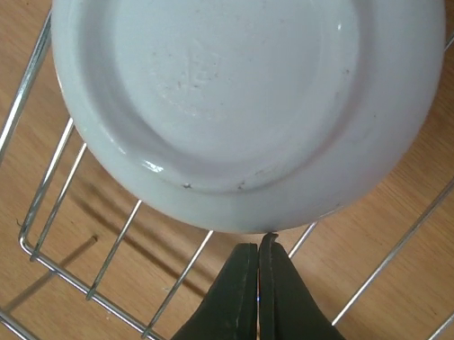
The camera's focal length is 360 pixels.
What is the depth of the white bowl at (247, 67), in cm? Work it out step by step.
Real size ≈ 8.4 cm
Edge pixels: (58, 77), (438, 77)
Size in pixels = 438 - 58 = 380 px
Depth = focal length × real size / size in pixels = 360 × 8.4 / 380 = 8.0 cm
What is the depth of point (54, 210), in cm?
18.2
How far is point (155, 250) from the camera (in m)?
0.174
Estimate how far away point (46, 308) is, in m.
0.196
